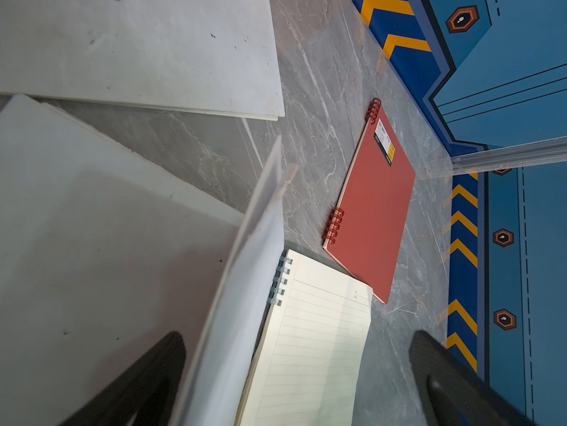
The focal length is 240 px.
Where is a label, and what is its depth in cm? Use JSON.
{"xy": [381, 135], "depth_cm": 39.6}
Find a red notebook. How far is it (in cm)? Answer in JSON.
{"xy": [366, 222], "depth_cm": 36.0}
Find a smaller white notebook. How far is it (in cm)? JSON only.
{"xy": [300, 388], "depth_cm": 25.5}
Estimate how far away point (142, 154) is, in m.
0.167
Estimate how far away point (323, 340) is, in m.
0.284
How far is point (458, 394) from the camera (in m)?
0.074
